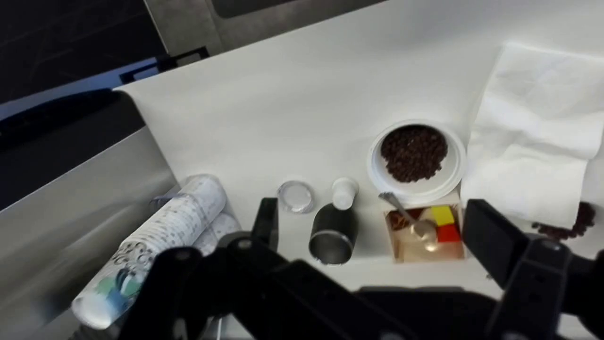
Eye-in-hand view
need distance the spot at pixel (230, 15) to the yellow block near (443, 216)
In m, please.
Roughly 0.478 metres in a straight line.
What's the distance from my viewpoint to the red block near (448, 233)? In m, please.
The depth is 0.582 metres.
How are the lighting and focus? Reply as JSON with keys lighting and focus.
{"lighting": "dim and uneven, with dark areas at the edges", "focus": "slightly soft"}
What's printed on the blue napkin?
The napkin is white and looks plain.
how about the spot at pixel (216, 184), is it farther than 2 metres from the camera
No.
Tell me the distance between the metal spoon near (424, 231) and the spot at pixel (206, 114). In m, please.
I'd say 0.444 metres.
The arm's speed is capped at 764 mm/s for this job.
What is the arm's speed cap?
The arm's speed is capped at 764 mm/s.
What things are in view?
A white bowl of dark brown bits, a white napkin, stacked patterned paper cups, a dark cylindrical container, a small white cap-like object, a round silvery object, and a small wooden box with a spoon and red and yellow blocks.
